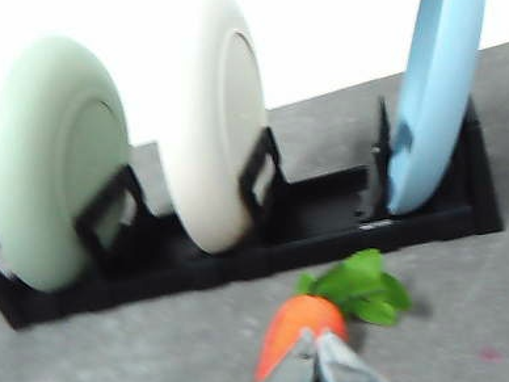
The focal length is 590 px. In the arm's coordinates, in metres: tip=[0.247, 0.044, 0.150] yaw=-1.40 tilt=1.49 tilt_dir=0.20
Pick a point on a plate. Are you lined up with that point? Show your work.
Plate: at (61, 145)
Going straight down, the gripper lands: below the picture
Error right in the picture ≈ -0.184 m
Error up in the picture ≈ 0.292 m
Picture right, in the arm's axes = (cos(yaw), sin(yaw)) = (cos(-1.40), sin(-1.40)) = (0.170, -0.985)
Picture up, in the arm's axes = (-sin(yaw), cos(yaw)) = (0.985, 0.170)
Move = error right × picture right + error up × picture up = -0.184 × (0.170, -0.985) + 0.292 × (0.985, 0.170) = (0.256, 0.231) m
Goal = tip + move = (0.247, 0.044) + (0.256, 0.231) = (0.503, 0.275) m
Length of the move = √(0.256² + 0.231²) = 0.345 m
Lined up (within 0.02 m)? 0.345 ≥ 0.02, so no
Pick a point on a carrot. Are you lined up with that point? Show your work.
Carrot: at (354, 289)
Going straight down, the gripper lands: below the picture
Error right in the picture ≈ -0.008 m
Error up in the picture ≈ 0.204 m
Picture right, in the arm's axes = (cos(yaw), sin(yaw)) = (cos(-1.40), sin(-1.40)) = (0.170, -0.985)
Picture up, in the arm's axes = (-sin(yaw), cos(yaw)) = (0.985, 0.170)
Move = error right × picture right + error up × picture up = -0.008 × (0.170, -0.985) + 0.204 × (0.985, 0.170) = (0.200, 0.043) m
Goal = tip + move = (0.247, 0.044) + (0.200, 0.043) = (0.447, 0.087) m
Length of the move = √(0.200² + 0.043²) = 0.205 m
Lined up (within 0.02 m)? 0.205 ≥ 0.02, so no
